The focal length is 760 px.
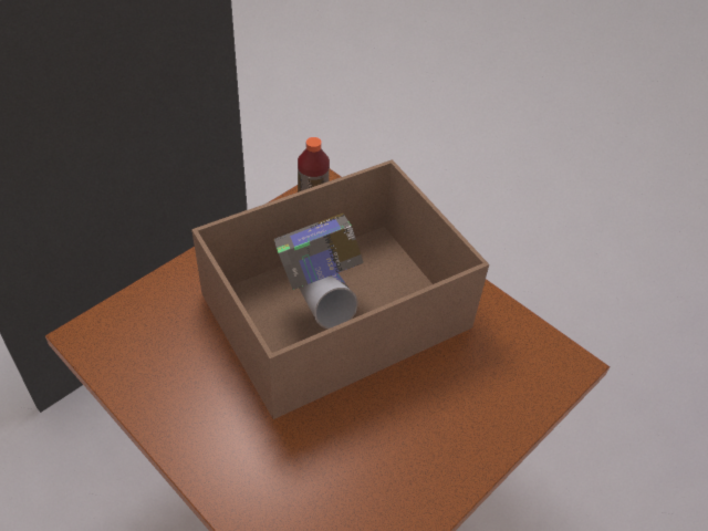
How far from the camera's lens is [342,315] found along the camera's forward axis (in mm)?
1295

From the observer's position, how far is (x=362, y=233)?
1511 mm

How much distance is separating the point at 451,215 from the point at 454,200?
0.233 ft

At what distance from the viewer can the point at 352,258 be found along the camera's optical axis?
1274 millimetres

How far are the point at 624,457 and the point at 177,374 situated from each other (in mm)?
1214

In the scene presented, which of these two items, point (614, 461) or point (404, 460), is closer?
point (404, 460)

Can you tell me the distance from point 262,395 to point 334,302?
0.681 feet

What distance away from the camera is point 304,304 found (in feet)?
4.545

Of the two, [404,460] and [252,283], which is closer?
[404,460]

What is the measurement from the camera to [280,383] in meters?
1.160

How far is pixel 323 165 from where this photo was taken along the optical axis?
4.866ft

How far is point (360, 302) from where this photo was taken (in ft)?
4.578

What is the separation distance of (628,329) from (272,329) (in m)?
1.274

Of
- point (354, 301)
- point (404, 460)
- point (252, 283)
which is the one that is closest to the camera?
point (404, 460)

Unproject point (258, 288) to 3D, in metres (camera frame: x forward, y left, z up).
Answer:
(1.406, 0.179, -0.042)

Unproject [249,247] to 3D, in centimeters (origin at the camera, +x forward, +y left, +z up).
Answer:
(136.3, 18.9, 3.3)

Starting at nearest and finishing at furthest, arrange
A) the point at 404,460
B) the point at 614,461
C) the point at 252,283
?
the point at 404,460, the point at 252,283, the point at 614,461

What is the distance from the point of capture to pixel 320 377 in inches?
47.71

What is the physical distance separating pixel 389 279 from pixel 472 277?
0.752 feet

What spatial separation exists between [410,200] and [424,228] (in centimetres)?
5.7

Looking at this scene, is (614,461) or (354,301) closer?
(354,301)

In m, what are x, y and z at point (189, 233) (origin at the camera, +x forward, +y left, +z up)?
(1.952, 0.427, 0.082)

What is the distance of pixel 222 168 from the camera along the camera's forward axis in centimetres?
190.3
